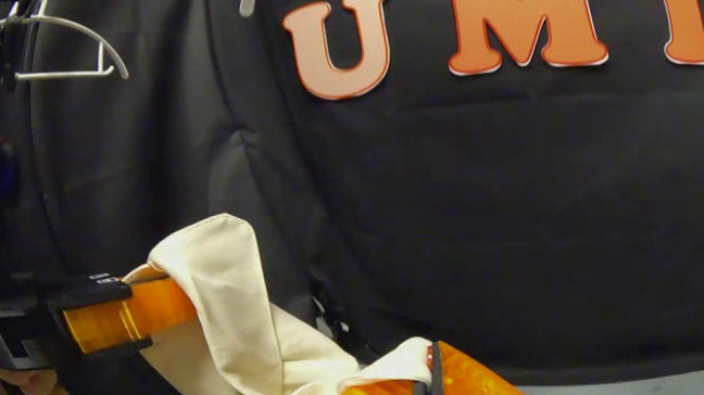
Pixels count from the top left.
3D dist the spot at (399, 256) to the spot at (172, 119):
31.9 inches.
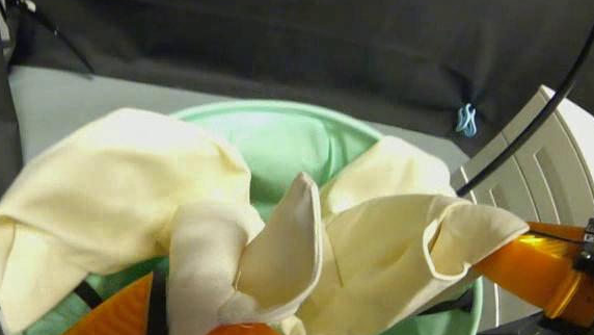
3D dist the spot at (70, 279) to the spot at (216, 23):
31.4 inches.
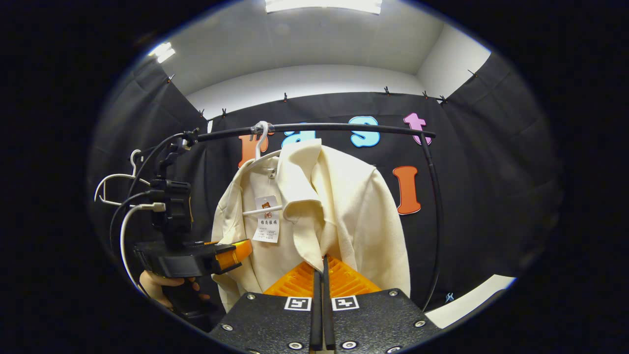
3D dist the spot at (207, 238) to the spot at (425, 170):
62.0 inches.
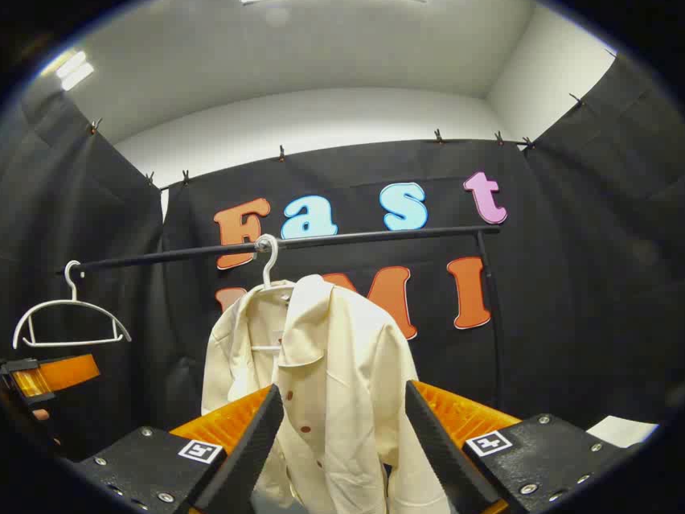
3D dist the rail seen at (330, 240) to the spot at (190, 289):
38.3 inches.
